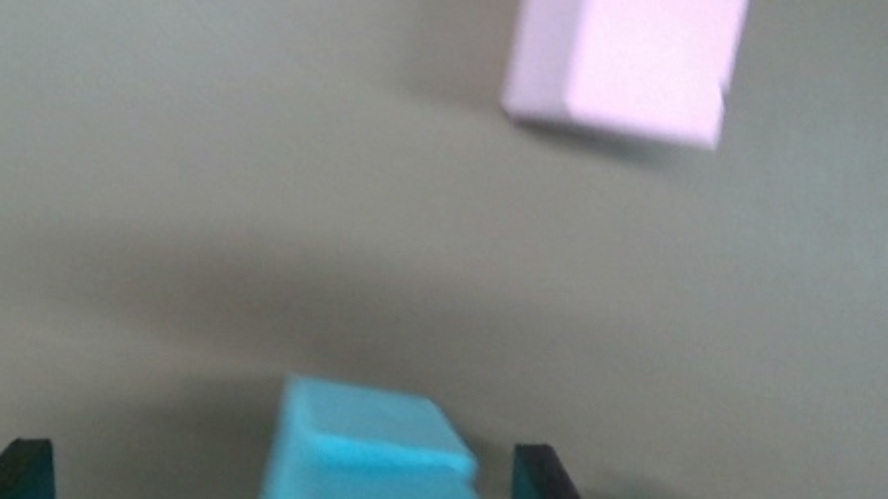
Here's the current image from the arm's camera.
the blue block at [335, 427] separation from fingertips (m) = 0.130
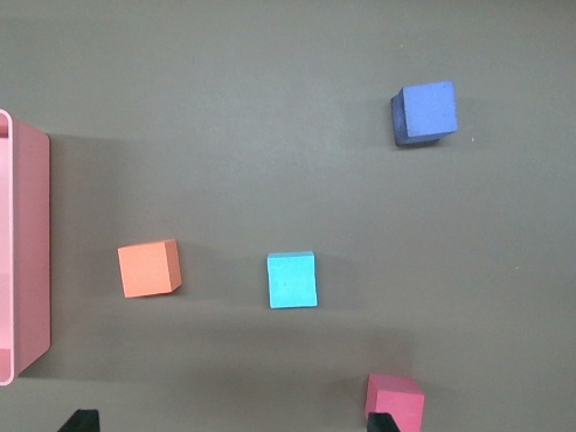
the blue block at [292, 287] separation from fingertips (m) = 0.388
